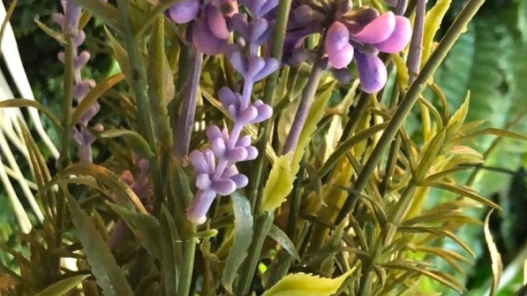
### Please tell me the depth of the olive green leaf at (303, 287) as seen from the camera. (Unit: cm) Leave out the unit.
31.7

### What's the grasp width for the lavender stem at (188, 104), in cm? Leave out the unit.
0.4

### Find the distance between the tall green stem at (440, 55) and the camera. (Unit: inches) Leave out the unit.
12.0

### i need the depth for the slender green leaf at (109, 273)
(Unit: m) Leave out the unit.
0.327

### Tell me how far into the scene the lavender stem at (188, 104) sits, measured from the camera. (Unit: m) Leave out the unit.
0.305

